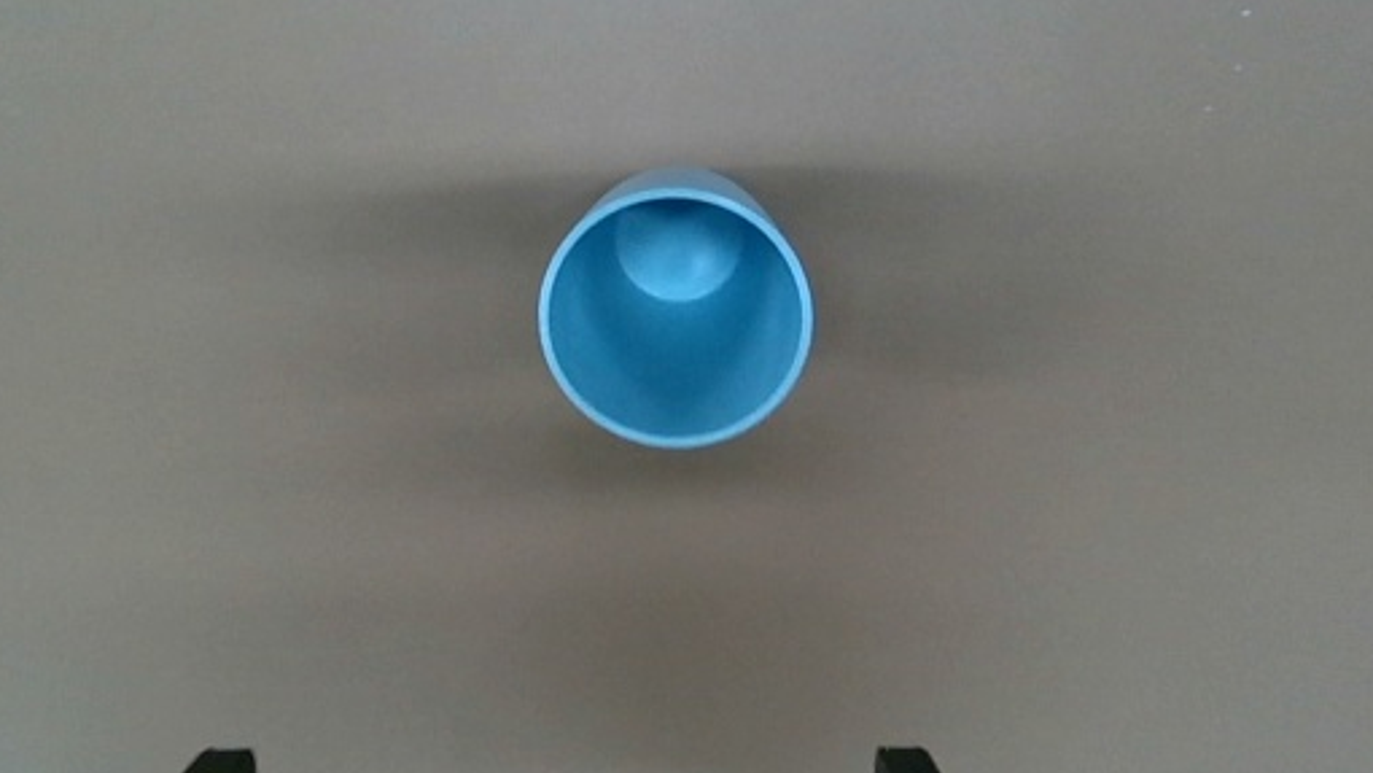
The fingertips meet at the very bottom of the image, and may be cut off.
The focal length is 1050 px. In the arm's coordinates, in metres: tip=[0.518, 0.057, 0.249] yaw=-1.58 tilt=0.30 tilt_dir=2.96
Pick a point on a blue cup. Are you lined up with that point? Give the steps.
Blue cup: at (677, 297)
Where the gripper would land: (639, 297)
Gap right in the picture ≈ 0.014 m
Gap up in the picture ≈ -0.004 m
Picture right, in the arm's axes = (cos(yaw), sin(yaw)) = (cos(-1.58), sin(-1.58)) = (-0.009, -1.000)
Picture up, in the arm's axes = (-sin(yaw), cos(yaw)) = (1.000, -0.009)
Move = gap right * picture right + gap up * picture up = 0.014 * (-0.009, -1.000) + (-0.004) * (1.000, -0.009) = (-0.004, -0.014) m
Target = tip + move = (0.518, 0.057) + (-0.004, -0.014) = (0.514, 0.043) m
Length of the move = sqrt((-0.004)^2 + (-0.014)^2) = 0.015 m
Lined up (within 0.02 m)? 0.015 < 0.02, so yes
